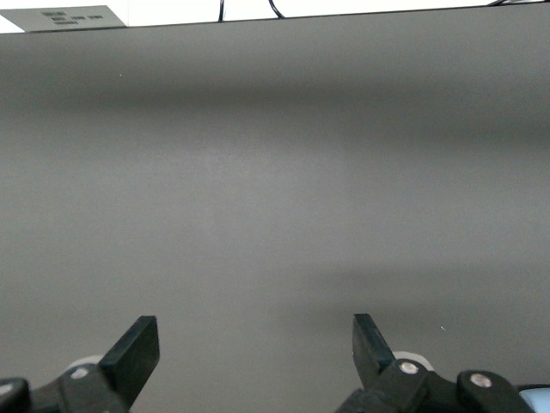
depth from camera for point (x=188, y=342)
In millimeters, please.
515 millimeters
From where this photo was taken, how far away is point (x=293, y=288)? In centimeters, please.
50.3 centimeters
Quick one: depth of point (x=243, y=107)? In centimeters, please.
50.4 centimeters
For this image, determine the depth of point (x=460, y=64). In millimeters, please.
483 millimeters
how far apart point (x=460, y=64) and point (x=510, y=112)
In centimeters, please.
10.1 centimeters
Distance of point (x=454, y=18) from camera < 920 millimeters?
yes
